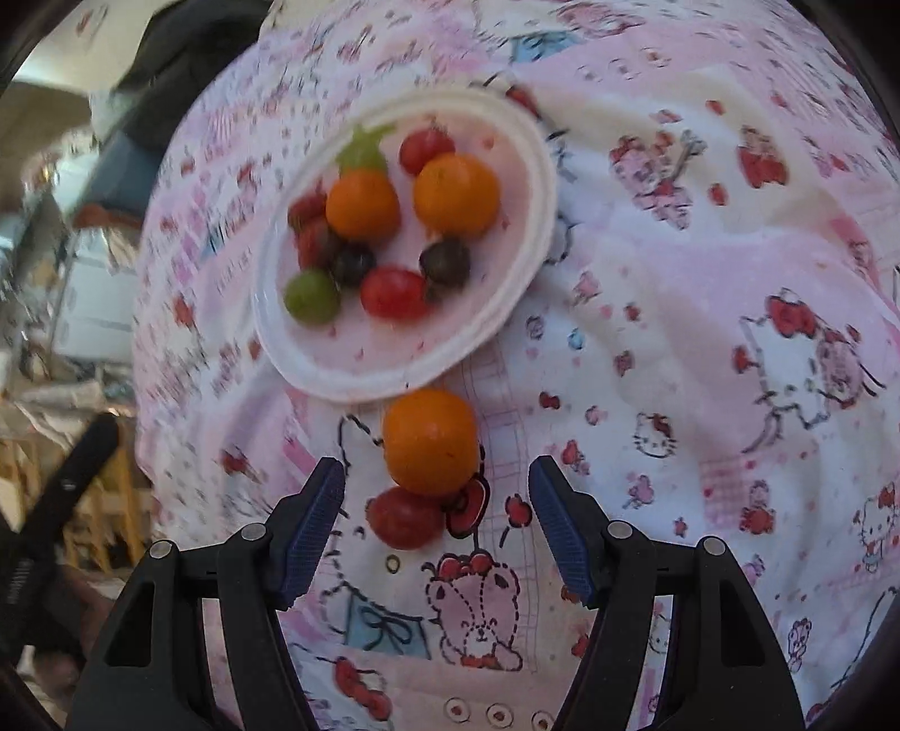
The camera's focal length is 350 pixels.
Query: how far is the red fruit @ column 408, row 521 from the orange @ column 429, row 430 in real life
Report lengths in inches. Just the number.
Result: 1.7
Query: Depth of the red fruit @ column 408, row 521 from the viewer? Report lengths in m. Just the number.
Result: 0.137
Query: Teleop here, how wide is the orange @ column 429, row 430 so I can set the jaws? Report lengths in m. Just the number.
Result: 0.037
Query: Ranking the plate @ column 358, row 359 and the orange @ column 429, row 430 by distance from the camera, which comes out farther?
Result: plate
